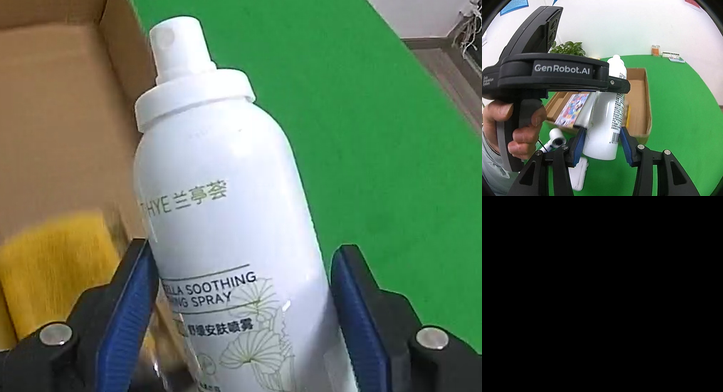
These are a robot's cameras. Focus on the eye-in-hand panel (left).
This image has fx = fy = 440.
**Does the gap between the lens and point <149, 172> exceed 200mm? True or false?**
false

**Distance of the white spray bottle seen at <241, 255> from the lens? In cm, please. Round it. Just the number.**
10

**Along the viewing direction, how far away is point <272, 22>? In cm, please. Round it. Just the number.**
52

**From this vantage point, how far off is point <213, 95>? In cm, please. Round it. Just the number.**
11

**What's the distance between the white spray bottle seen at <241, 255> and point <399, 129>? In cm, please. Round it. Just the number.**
46

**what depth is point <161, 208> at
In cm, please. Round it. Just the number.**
11

